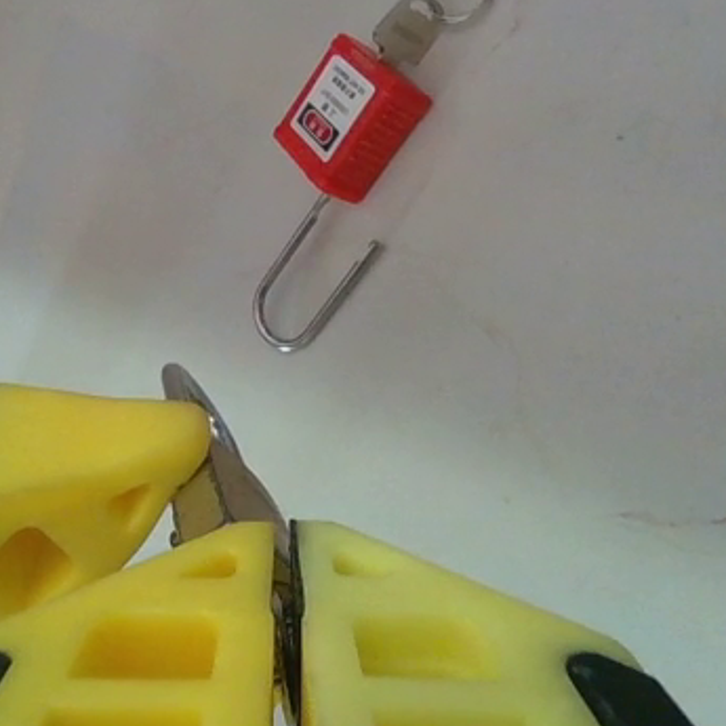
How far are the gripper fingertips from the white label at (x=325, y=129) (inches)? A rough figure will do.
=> 8 inches.
